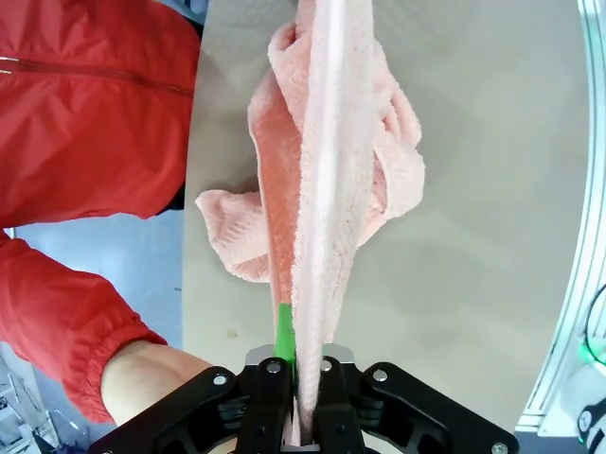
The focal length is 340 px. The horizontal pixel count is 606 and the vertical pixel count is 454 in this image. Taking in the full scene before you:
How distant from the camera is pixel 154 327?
5.799ft

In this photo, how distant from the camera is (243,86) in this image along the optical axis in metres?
0.476

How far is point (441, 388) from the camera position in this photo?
44.9cm

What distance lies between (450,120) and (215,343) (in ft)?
1.648

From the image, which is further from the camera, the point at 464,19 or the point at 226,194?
the point at 226,194

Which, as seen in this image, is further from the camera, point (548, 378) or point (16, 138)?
point (548, 378)

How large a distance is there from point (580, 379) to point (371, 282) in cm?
50.0

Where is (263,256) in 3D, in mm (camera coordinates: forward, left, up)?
(503, 57, -36)

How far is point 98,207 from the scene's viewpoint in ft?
1.432

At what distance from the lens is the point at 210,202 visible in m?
0.513

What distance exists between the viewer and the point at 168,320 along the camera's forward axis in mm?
1721

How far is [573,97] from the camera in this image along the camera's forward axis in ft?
1.096

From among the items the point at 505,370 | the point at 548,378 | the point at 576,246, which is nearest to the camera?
the point at 576,246

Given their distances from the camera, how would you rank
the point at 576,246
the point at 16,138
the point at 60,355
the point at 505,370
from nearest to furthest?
the point at 60,355
the point at 16,138
the point at 576,246
the point at 505,370

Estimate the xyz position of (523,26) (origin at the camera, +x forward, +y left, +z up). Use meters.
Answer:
(0.340, -0.304, 0.283)

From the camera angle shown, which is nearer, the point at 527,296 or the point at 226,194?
the point at 527,296

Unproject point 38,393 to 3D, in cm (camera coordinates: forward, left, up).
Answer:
(249.8, 272.1, -166.6)

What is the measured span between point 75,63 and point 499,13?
54.1 cm

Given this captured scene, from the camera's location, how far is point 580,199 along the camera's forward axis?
1.156ft

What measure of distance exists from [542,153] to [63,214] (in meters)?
0.633

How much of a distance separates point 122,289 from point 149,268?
29.0 centimetres

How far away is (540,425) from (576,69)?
689 mm

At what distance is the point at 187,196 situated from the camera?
20.96 inches
